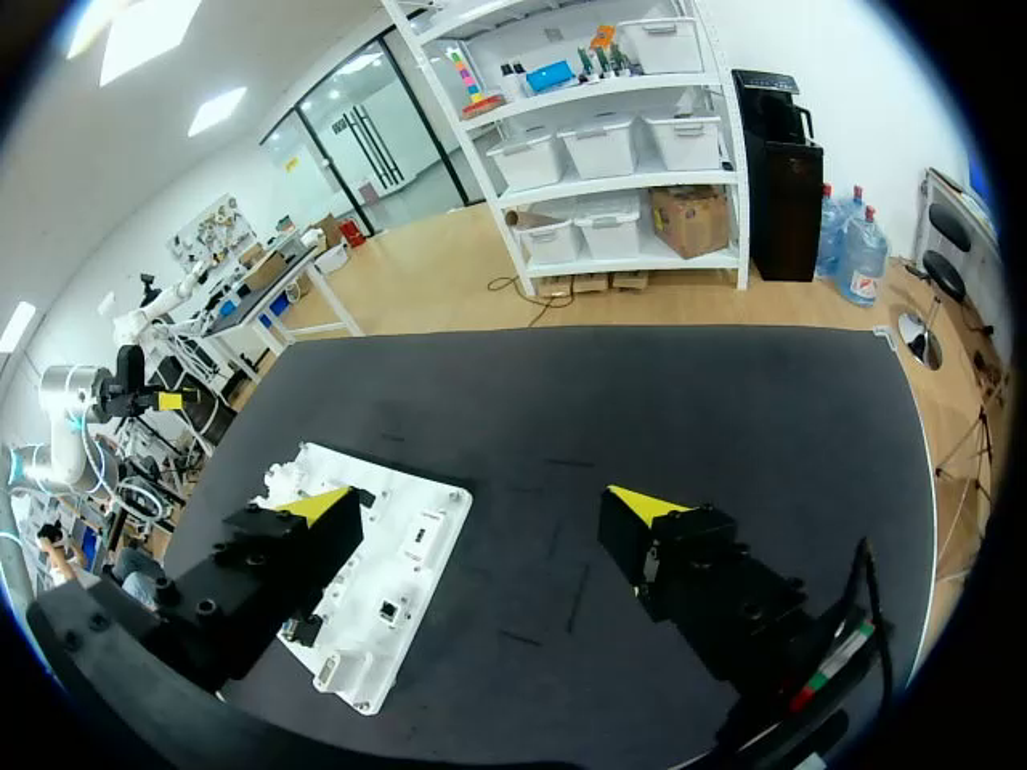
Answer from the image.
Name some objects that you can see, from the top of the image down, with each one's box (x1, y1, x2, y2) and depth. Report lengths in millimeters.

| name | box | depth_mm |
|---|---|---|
| white storage bin | [643, 109, 721, 170] | 840 |
| white storage bin | [557, 112, 635, 180] | 994 |
| white storage bin | [486, 127, 565, 189] | 1170 |
| white metal shelf | [497, 156, 738, 209] | 1026 |
| brown cardboard box | [650, 186, 729, 258] | 1083 |
| white storage bin | [574, 192, 640, 260] | 1307 |
| white storage bin | [517, 199, 584, 265] | 1457 |
| brown cardboard box | [313, 215, 343, 249] | 3158 |
| white metal shelf | [528, 233, 740, 278] | 1327 |
| brown cardboard box | [246, 252, 287, 292] | 1570 |
| brown cardboard box | [611, 271, 648, 290] | 1426 |
| brown cardboard box | [573, 273, 608, 294] | 1529 |
| brown cardboard box | [534, 276, 573, 298] | 1616 |
| white plastic panel | [255, 443, 472, 715] | 246 |

